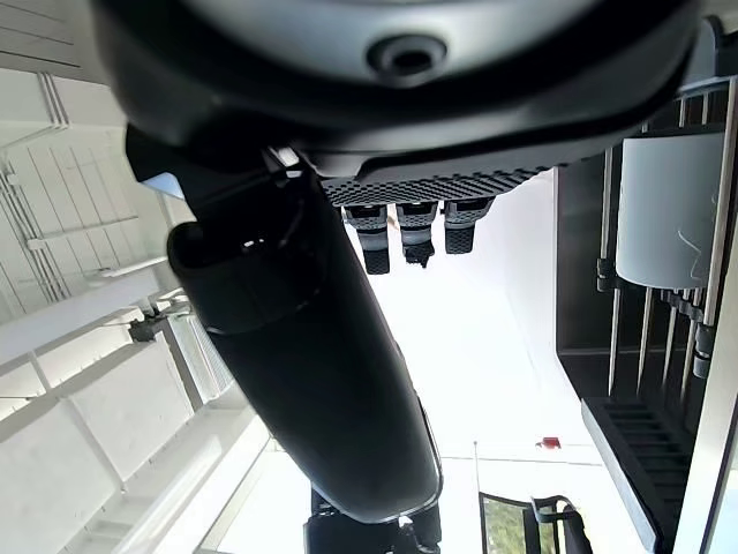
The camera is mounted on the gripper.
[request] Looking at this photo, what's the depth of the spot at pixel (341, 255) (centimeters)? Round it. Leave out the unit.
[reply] 6
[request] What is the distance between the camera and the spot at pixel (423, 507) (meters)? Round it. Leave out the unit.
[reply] 0.09
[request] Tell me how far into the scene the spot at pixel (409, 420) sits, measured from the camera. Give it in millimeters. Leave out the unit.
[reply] 76
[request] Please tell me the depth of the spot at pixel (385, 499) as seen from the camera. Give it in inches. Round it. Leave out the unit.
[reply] 3
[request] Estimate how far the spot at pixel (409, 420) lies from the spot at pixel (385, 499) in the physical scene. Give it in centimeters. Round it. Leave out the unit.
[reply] 2
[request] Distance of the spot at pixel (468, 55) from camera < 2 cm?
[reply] No.
